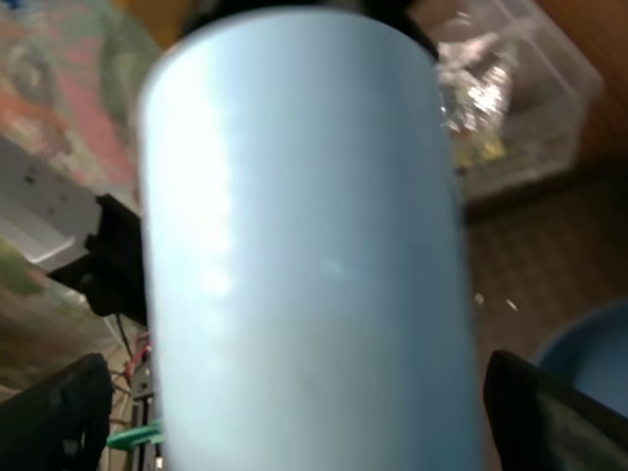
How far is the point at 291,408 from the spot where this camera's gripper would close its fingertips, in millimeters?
33

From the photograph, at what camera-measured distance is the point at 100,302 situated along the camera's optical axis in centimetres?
39.0

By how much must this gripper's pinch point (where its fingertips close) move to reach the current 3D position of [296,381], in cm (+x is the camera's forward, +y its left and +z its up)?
(-3.2, -0.3, 1.3)

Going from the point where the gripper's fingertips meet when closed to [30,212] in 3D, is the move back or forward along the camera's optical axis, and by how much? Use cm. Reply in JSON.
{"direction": "forward", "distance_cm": 21.5}

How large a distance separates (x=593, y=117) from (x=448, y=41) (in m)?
0.173

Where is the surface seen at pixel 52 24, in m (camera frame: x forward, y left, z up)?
(0.750, 0.484, 0.392)

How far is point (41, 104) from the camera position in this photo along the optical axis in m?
0.851

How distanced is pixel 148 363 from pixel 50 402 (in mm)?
382

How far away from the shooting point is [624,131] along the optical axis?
15.05 inches

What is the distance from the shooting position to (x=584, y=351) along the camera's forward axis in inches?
11.02

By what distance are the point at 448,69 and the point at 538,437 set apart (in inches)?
17.91

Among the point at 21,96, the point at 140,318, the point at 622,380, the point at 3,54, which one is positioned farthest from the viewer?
the point at 21,96

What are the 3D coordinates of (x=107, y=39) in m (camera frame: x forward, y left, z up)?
(0.790, 0.398, 0.378)

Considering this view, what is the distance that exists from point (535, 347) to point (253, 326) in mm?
313

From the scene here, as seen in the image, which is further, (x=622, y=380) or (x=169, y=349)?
(x=622, y=380)

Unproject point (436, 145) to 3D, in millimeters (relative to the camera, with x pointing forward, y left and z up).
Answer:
(85, -24, 18)

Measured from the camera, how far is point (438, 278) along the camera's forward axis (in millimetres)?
76

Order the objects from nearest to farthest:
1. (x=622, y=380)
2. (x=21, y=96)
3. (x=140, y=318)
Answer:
(x=622, y=380) < (x=140, y=318) < (x=21, y=96)

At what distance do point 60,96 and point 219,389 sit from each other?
3.235 ft

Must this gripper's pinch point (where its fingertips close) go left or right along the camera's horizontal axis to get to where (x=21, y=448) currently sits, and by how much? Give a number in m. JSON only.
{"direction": "left", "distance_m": 0.043}

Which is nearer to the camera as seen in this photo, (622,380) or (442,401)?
(442,401)

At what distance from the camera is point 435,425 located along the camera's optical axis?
2.73 inches

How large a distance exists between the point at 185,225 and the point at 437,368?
0.049m

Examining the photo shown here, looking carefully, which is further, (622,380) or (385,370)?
(622,380)

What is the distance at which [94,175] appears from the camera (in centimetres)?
99.9

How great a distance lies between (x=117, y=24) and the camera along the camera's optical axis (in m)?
0.774

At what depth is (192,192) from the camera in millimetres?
72
